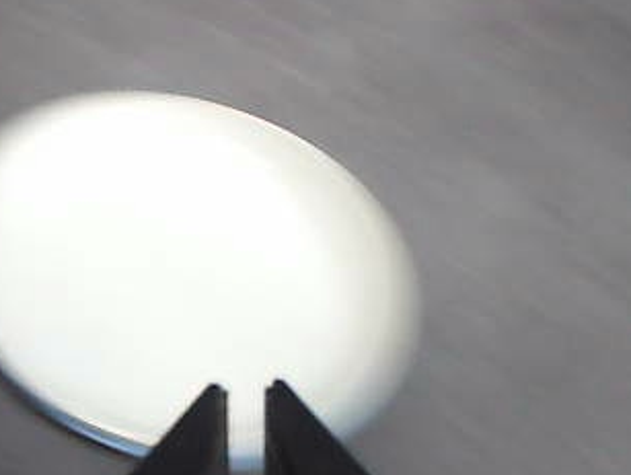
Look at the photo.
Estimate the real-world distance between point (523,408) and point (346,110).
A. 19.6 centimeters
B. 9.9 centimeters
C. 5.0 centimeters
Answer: A. 19.6 centimeters
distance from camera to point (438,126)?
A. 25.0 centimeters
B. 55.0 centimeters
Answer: B. 55.0 centimeters
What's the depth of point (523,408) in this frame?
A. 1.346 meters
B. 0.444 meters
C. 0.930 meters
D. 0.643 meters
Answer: B. 0.444 meters
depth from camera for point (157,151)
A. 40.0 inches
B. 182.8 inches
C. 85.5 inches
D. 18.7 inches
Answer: D. 18.7 inches
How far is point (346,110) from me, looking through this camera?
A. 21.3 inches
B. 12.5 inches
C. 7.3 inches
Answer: A. 21.3 inches
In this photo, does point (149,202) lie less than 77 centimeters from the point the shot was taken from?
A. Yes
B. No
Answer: A. Yes
